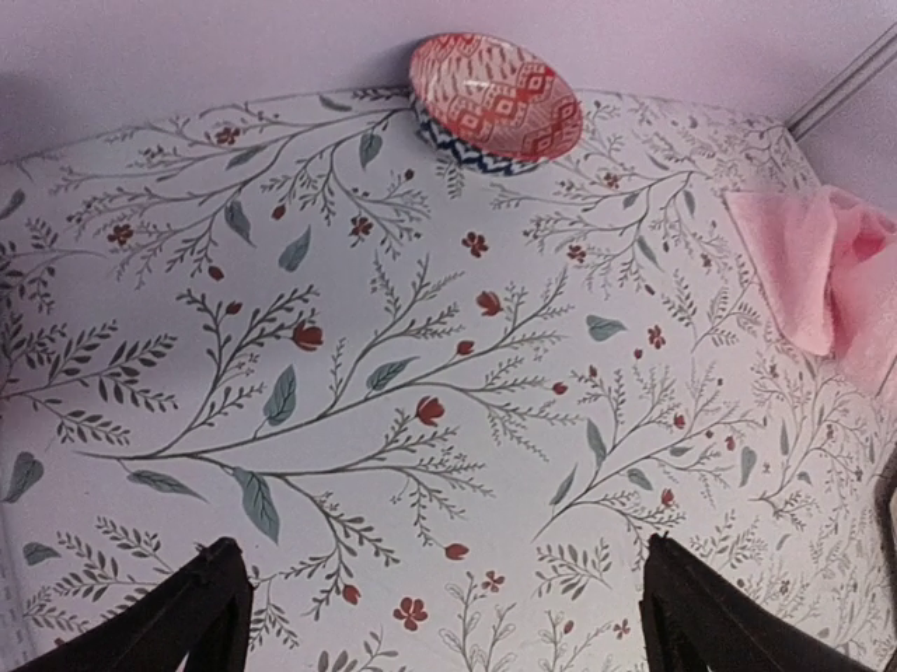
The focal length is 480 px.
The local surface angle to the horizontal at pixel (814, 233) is 89°.
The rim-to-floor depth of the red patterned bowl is 45 millimetres.
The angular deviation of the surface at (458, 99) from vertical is 62°.
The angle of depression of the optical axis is 64°.
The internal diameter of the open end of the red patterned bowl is 108 millimetres.
